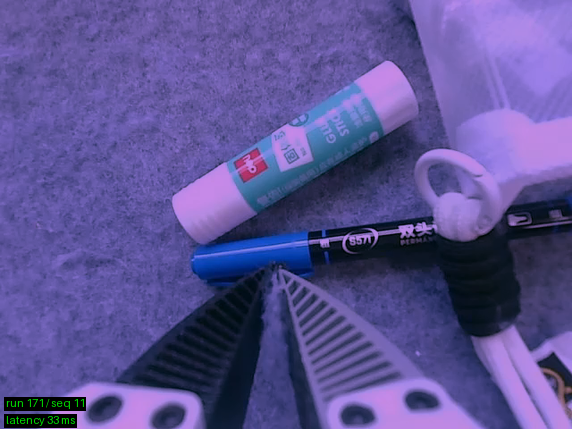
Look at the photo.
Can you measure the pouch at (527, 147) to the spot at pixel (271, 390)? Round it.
4 in
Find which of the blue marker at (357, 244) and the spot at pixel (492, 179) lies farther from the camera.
The blue marker at (357, 244)
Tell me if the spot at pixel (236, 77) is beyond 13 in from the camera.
No
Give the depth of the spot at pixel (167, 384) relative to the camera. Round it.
3 in
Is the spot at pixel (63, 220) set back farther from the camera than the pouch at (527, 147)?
Yes
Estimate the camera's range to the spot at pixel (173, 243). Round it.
6 in
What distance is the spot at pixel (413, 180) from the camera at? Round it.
5 in
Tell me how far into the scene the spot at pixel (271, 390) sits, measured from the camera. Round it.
5 in
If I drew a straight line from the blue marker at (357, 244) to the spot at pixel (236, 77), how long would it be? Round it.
3 in
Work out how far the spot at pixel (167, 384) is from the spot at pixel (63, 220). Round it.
4 in
